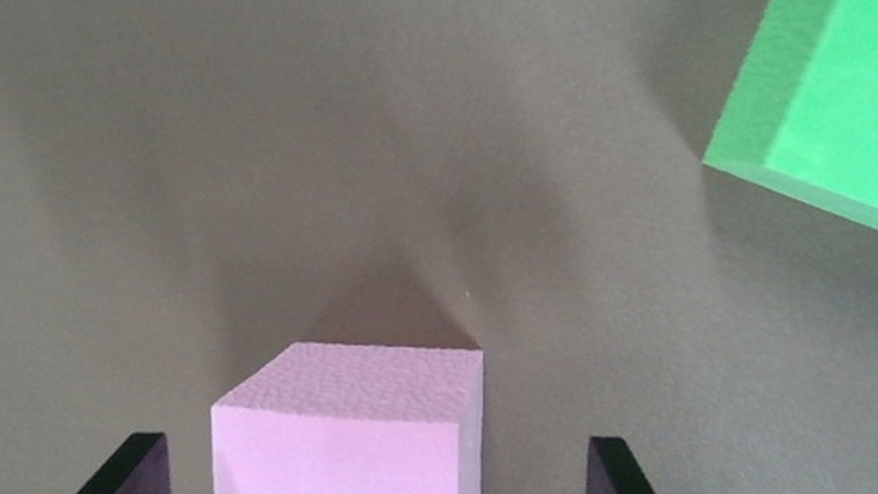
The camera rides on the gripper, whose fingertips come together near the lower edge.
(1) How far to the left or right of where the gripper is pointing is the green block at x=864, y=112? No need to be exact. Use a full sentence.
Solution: For the fingers to line up with the green block at x=864, y=112, the hand should shift 10cm to the right.
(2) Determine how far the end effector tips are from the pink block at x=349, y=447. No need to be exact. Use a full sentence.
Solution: Measured from the fingertips, the pink block at x=349, y=447 is 1cm away.
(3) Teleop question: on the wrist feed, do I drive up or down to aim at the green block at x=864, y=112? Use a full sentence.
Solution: From the wrist cam's viewpoint, getting the tool on the green block at x=864, y=112 means going up.
